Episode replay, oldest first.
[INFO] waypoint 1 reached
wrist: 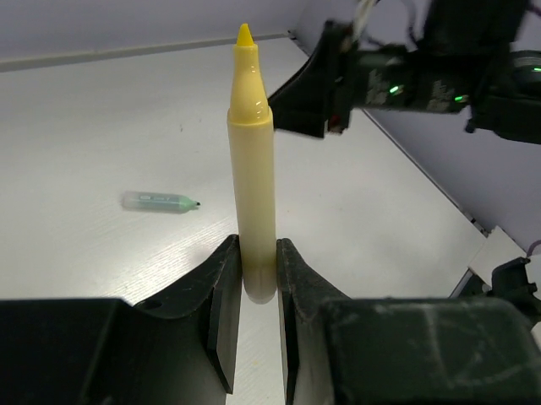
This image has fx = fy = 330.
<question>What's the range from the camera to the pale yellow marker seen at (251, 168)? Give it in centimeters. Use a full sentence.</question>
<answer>Along the camera's viewing axis, the pale yellow marker seen at (251, 168) is 10.7 centimeters out.</answer>
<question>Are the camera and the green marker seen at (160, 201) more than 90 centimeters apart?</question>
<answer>No.</answer>
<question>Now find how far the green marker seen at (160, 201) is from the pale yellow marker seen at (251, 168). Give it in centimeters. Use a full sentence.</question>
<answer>The pale yellow marker seen at (251, 168) and the green marker seen at (160, 201) are 38.4 centimeters apart.</answer>
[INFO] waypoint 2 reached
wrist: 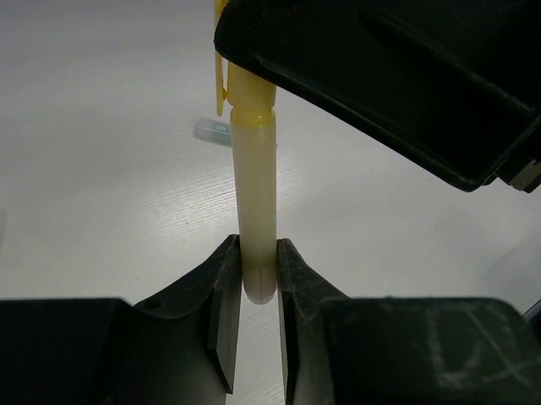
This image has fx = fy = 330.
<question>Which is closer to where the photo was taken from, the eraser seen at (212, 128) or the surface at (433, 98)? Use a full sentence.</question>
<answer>Between the surface at (433, 98) and the eraser seen at (212, 128), the nearer to the camera turns out to be the surface at (433, 98).</answer>
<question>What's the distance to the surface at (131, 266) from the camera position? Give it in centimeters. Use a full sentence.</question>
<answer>Along the camera's viewing axis, the surface at (131, 266) is 33.5 centimeters out.</answer>
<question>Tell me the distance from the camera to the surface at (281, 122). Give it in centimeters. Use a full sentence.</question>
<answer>The surface at (281, 122) lies at roughly 45.6 centimeters from the camera.</answer>
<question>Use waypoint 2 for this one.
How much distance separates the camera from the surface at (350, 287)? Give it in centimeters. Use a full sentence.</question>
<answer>The surface at (350, 287) appears at a camera distance of 41.2 centimeters.</answer>
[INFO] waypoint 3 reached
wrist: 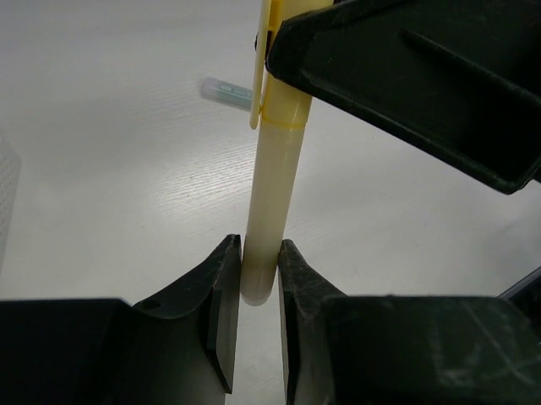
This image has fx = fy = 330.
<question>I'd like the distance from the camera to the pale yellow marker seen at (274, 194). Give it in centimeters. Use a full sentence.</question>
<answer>In camera coordinates, the pale yellow marker seen at (274, 194) has a depth of 11.4 centimeters.</answer>
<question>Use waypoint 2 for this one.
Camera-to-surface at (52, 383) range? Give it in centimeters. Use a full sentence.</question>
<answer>The surface at (52, 383) sits 3.0 centimeters from the camera.</answer>
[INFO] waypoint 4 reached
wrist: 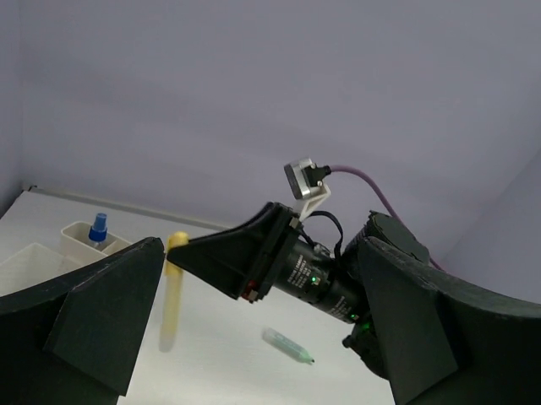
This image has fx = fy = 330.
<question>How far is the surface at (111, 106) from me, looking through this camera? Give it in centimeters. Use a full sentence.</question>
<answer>The surface at (111, 106) lies at roughly 65.1 centimeters from the camera.</answer>
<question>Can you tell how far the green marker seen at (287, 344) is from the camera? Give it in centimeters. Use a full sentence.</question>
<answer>As far as I can tell, the green marker seen at (287, 344) is 60.6 centimeters from the camera.</answer>
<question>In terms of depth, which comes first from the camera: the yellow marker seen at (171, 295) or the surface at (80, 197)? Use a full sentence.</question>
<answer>Comparing the yellow marker seen at (171, 295) and the surface at (80, 197), the smaller distance from the camera belongs to the yellow marker seen at (171, 295).</answer>
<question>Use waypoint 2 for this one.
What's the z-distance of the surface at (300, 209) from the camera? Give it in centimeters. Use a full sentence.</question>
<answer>Seen from the camera, the surface at (300, 209) lies at a depth of 42.2 centimeters.</answer>
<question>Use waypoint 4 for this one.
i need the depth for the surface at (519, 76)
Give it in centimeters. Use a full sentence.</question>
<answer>Looking through the camera, the surface at (519, 76) is about 75.4 centimeters away.</answer>
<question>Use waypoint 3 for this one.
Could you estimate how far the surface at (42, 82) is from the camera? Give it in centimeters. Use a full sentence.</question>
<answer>The camera sees the surface at (42, 82) at a depth of 35.5 centimeters.</answer>
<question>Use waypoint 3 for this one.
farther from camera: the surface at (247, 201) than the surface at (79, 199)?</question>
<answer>Yes.</answer>
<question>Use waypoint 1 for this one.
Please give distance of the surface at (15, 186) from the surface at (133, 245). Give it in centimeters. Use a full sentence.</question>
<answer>The vector from the surface at (15, 186) to the surface at (133, 245) has a length of 16.1 centimeters.</answer>
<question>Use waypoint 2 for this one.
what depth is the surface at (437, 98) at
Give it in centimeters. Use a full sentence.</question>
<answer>As far as I can tell, the surface at (437, 98) is 8.6 centimeters from the camera.</answer>
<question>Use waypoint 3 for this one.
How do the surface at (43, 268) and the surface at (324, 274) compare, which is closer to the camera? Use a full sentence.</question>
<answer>Looking at the surface at (43, 268) and the surface at (324, 274), what sits nearer the lens is the surface at (43, 268).</answer>
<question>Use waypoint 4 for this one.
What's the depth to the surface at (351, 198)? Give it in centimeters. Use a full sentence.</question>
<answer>The surface at (351, 198) has a depth from the camera of 87.9 centimeters.</answer>
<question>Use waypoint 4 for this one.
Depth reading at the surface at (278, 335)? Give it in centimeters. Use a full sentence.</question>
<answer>Along the camera's viewing axis, the surface at (278, 335) is 61.7 centimeters out.</answer>
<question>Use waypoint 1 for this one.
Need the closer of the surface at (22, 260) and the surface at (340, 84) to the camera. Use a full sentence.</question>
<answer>In the depth comparison of the surface at (22, 260) and the surface at (340, 84), the closer one is the surface at (340, 84).</answer>
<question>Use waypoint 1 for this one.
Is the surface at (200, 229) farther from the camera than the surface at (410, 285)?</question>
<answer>No.</answer>
